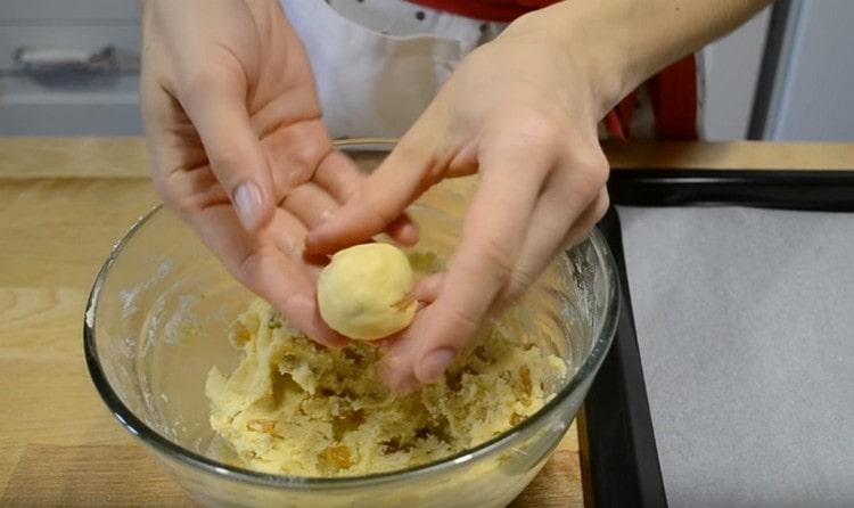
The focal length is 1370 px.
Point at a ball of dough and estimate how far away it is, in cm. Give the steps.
Position in the image: (367, 292)
Edges: (321, 316), (411, 269)
Size in the image = √((411 - 321)² + (316 - 269)²) = 102 px
Actual size ≈ 4.0 cm
Distance from the camera = focal length × actual size / size in the image = 1370 × 4.0 / 102 = 53.7 cm
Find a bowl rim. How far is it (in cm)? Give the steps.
Position in the image: (361, 480)
Edges: (101, 393), (598, 366)
Size in the image = √((598 - 101)² + (393 - 366)²) = 498 px
Actual size ≈ 18.6 cm
Distance from the camera = focal length × actual size / size in the image = 1370 × 18.6 / 498 = 51.2 cm
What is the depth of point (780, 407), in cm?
67.6
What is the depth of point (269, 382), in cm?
58.6
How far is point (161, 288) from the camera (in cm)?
62.1
